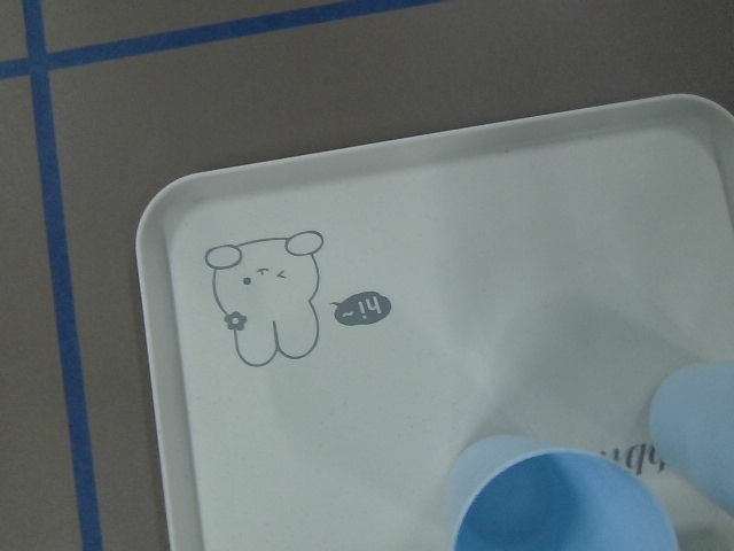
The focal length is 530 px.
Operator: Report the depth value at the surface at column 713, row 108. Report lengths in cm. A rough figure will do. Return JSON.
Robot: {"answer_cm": 27}
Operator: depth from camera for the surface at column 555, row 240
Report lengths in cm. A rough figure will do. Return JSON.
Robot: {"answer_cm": 27}
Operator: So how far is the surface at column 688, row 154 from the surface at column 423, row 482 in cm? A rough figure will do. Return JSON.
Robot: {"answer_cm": 22}
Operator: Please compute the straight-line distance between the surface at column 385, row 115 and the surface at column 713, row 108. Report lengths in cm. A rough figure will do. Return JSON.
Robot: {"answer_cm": 17}
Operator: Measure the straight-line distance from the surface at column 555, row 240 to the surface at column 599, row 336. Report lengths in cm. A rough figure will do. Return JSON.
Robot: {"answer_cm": 5}
